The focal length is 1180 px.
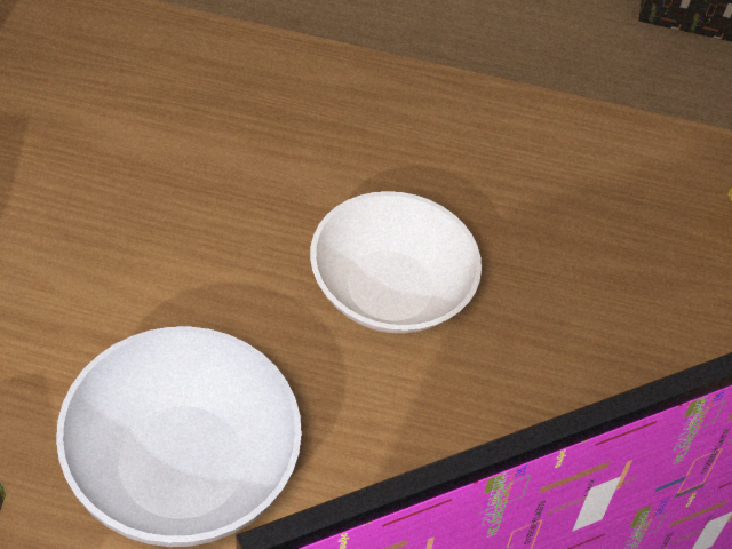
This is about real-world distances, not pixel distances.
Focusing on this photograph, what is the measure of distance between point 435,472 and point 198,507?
0.219 m

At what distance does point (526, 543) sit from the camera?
44.6 centimetres

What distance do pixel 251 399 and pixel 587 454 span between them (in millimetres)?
225

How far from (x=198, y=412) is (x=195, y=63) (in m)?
0.254

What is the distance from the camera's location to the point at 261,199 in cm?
68.6

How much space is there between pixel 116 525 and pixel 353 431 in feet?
0.451

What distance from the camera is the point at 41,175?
0.679 meters

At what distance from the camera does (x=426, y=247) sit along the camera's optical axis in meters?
0.666

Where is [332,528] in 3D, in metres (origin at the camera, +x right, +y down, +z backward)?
(-0.011, 0.079, -0.367)

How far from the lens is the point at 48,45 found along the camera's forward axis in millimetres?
741

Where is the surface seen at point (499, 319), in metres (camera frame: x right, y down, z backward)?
(0.073, 0.025, -0.654)

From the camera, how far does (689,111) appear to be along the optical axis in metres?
1.830

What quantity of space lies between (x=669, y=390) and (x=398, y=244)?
28.2 centimetres

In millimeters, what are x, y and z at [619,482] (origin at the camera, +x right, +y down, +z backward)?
(94, 77, -440)

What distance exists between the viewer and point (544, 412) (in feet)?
2.040

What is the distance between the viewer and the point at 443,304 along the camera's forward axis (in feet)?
2.108

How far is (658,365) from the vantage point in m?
0.647
